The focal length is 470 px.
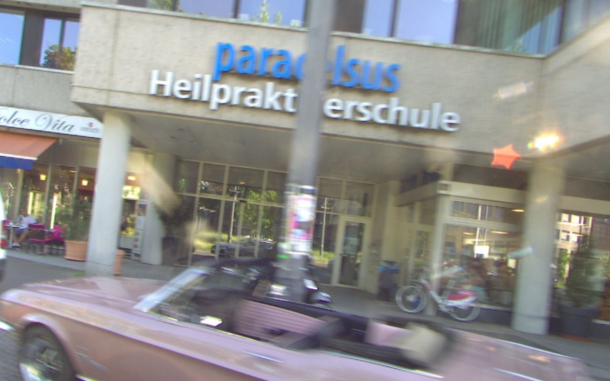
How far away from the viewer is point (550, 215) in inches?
413

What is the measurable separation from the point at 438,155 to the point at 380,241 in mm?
4929

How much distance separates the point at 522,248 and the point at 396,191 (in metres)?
4.40

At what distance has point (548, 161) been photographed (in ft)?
33.8

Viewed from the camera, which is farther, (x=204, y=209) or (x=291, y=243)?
(x=204, y=209)

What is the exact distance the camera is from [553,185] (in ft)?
34.7

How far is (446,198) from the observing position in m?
11.2

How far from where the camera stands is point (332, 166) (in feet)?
44.4

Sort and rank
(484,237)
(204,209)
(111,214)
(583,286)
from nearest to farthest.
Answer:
(111,214), (583,286), (204,209), (484,237)

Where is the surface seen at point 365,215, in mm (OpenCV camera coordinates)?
(2037, 846, 16395)

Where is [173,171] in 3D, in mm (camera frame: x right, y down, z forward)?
(-4275, -590, 14922)

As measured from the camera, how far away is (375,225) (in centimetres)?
1554

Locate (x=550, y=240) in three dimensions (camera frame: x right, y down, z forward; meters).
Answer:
(5.14, 1.04, 10.46)

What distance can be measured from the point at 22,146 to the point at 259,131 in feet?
26.4

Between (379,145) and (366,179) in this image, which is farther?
(366,179)

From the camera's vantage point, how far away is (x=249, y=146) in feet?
39.1

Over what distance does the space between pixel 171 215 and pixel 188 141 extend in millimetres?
2904

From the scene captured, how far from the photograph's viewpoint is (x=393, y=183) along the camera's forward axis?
587 inches

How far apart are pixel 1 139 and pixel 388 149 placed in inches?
451

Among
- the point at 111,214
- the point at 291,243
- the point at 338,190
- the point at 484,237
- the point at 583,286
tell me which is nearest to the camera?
the point at 291,243

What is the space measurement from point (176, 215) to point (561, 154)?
33.3 ft

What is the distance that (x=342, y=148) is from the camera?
36.2 feet

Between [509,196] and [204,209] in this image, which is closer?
[509,196]
